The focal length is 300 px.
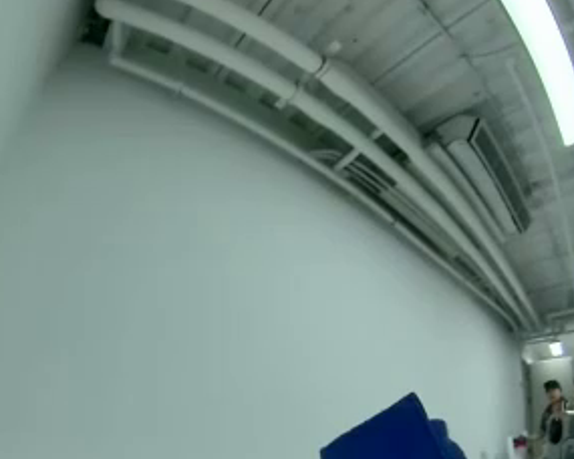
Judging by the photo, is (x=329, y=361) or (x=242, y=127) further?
(x=242, y=127)

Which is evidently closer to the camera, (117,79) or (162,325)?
(162,325)

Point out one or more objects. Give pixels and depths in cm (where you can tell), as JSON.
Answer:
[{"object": "long ceiling strip lamp", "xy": [534, 37]}, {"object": "white ceiling pipes", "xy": [258, 71], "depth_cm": 148.2}]

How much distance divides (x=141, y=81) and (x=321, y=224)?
121.9 cm

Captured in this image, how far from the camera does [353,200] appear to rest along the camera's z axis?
223.3 centimetres

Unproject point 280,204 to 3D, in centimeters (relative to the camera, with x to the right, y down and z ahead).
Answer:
(-3.0, -13.3, 167.8)

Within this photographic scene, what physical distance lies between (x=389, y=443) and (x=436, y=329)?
2533 millimetres

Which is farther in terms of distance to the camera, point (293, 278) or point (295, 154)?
point (295, 154)

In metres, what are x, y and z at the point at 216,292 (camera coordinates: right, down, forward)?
(-0.272, 0.242, 1.160)

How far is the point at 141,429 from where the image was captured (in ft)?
2.379

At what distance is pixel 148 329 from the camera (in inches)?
35.70

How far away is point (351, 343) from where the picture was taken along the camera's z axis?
1.573 meters

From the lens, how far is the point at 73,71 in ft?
4.040

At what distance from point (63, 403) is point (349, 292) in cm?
151.1

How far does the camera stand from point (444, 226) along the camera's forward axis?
2.509 metres

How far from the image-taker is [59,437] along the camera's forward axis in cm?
55.1

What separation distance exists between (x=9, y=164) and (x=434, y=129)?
7.971ft

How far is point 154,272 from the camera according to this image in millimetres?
1023
